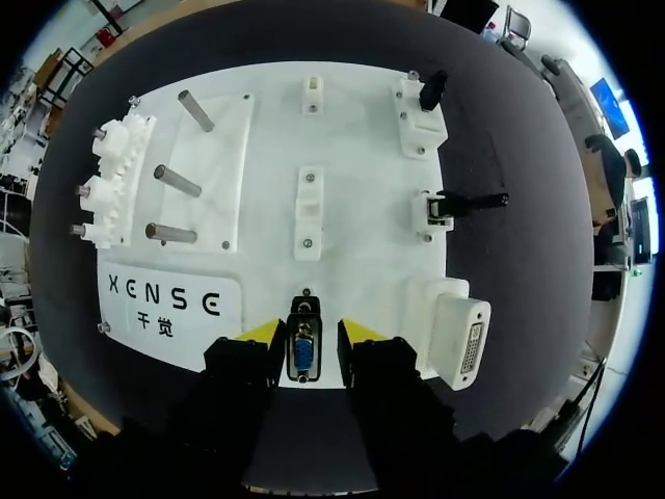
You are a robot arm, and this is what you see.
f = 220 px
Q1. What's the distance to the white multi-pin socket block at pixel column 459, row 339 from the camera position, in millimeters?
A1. 78 millimeters

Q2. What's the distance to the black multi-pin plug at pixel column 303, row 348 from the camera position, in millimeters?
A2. 85 millimeters

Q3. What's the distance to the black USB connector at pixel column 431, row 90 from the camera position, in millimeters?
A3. 99 millimeters

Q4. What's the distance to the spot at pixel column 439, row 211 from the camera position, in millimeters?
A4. 107 millimeters

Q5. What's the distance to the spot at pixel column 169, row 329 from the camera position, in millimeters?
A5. 125 millimeters

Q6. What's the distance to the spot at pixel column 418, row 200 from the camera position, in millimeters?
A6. 126 millimeters

